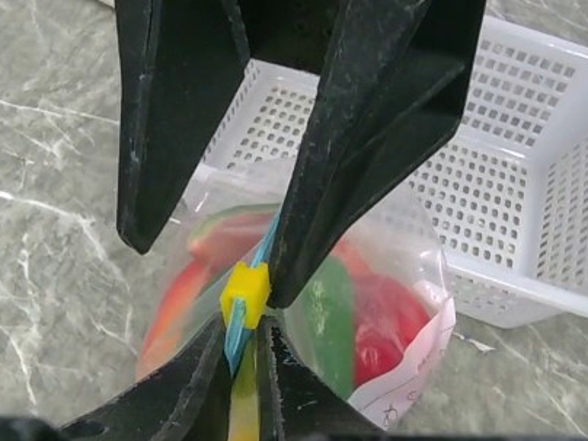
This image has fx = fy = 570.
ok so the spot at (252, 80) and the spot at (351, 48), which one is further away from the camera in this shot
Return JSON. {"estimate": "spot at (252, 80)"}
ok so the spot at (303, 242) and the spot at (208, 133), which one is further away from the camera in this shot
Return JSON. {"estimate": "spot at (208, 133)"}
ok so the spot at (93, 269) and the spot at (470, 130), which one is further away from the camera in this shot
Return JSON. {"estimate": "spot at (470, 130)"}
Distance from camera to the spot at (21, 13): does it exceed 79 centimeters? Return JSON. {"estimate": false}
